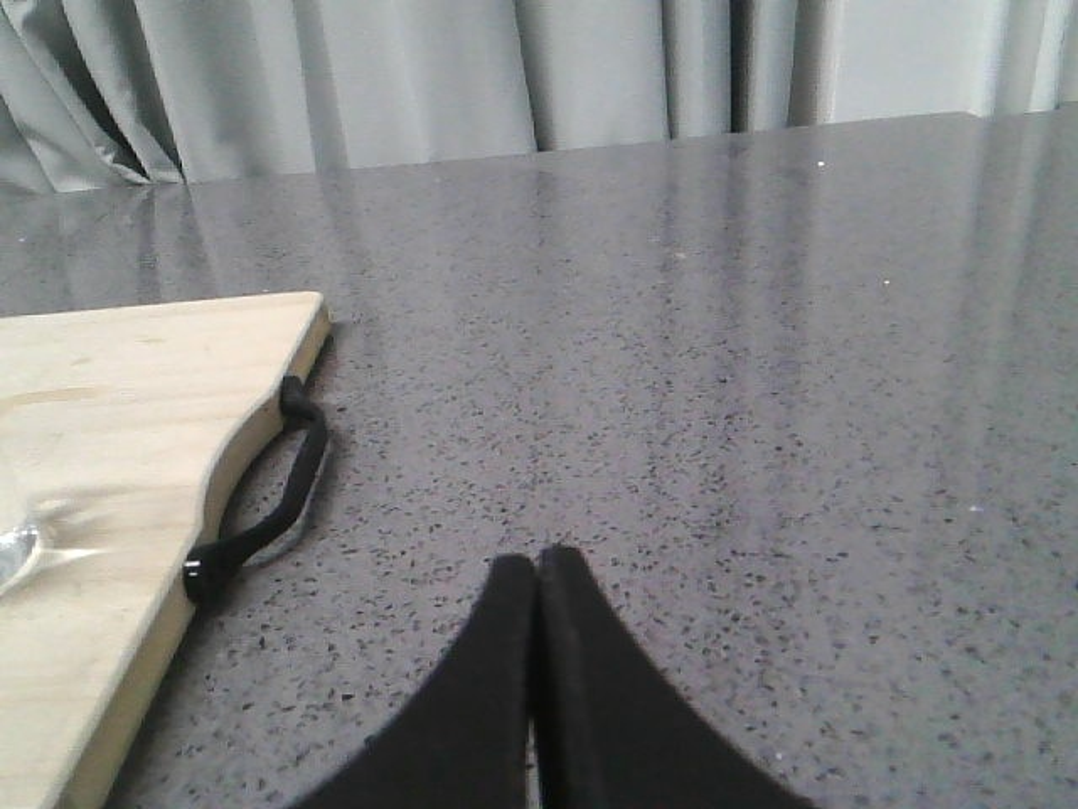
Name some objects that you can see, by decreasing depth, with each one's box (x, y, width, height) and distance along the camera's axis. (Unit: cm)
- white curtain: [0, 0, 1078, 192], 65.4 cm
- wooden board: [0, 293, 328, 516], 28.1 cm
- clear plastic object: [0, 453, 42, 142], 22.7 cm

